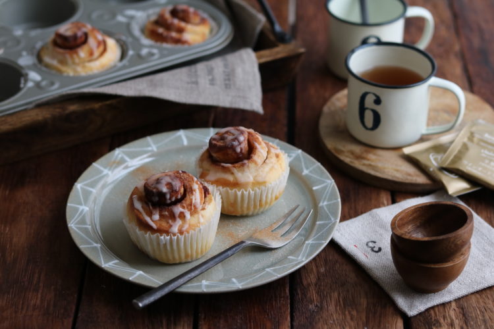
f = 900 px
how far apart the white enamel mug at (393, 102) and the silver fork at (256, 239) 192 mm
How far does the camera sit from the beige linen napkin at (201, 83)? 870 mm
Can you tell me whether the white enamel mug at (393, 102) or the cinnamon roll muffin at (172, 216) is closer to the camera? the cinnamon roll muffin
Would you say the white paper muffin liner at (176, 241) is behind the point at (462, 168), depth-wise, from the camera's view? no
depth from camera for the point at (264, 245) 714 mm
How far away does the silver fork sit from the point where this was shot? 718 mm
